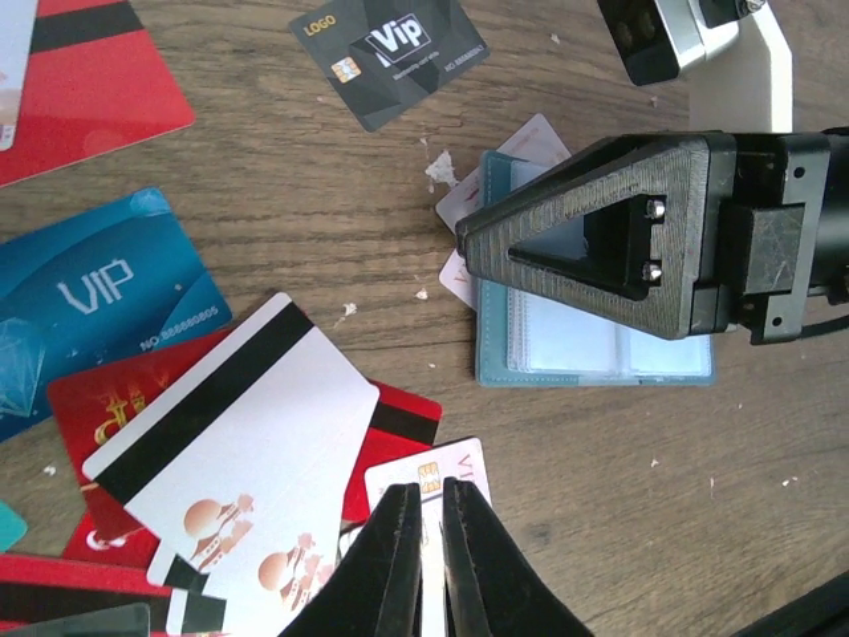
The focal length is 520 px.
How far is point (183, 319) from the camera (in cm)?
18.0
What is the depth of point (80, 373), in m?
0.164
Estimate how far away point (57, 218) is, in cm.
16.7
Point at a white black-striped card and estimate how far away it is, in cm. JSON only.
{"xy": [234, 465], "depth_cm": 18.0}
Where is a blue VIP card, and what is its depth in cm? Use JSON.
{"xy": [104, 285], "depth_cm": 17.1}
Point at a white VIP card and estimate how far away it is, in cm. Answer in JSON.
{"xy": [458, 461], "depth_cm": 22.1}
